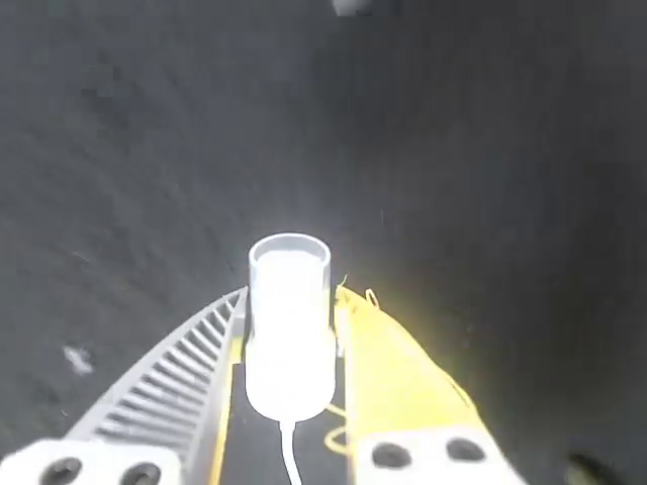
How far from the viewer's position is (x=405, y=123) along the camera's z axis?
0.18m

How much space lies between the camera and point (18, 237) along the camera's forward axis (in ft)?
0.66

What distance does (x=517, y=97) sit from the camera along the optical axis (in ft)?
0.56

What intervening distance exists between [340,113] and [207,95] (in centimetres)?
5.1

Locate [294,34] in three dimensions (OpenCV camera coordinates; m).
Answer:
(-0.006, -0.073, 0.166)

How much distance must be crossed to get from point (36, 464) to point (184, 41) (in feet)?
0.48

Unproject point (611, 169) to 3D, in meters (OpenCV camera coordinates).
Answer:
(0.118, -0.027, 0.181)

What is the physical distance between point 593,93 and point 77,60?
192mm

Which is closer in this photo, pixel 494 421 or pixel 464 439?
pixel 464 439

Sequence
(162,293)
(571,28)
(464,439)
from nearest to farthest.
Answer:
(464,439)
(571,28)
(162,293)

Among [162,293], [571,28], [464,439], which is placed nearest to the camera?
[464,439]

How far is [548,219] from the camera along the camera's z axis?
0.624 ft

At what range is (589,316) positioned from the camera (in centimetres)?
20.5

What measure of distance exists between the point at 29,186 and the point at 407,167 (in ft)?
0.51

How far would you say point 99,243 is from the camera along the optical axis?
0.20m

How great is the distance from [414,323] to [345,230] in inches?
2.21

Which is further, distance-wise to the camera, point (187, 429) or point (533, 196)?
point (533, 196)

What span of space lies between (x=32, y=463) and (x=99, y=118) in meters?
0.14

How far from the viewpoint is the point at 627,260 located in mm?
195

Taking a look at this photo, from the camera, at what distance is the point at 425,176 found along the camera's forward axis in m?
0.18

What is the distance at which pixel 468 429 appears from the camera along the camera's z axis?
0.264 ft

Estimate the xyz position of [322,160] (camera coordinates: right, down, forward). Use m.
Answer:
(0.005, -0.031, 0.182)

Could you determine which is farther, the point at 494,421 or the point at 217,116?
the point at 494,421
